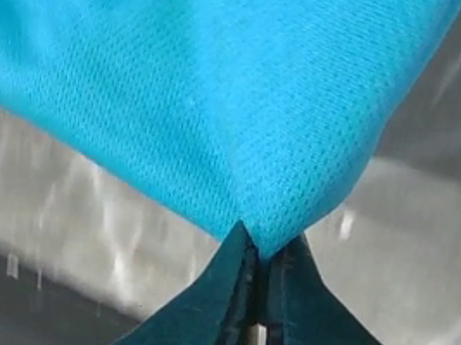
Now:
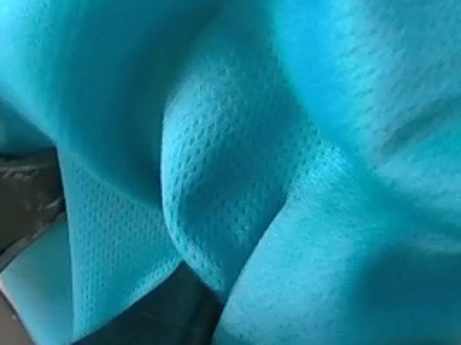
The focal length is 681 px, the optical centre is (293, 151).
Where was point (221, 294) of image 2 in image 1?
on the gripper
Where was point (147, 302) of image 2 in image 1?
on the gripper
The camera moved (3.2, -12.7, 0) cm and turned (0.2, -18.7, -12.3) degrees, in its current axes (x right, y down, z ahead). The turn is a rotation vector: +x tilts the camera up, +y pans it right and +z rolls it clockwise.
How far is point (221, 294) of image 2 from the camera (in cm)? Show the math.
In image 1: it moves with the camera, so can't triangulate
Depth ~ 10.3 cm
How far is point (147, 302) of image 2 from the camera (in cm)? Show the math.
In image 1: it moves with the camera, so can't triangulate
Depth ~ 9.7 cm
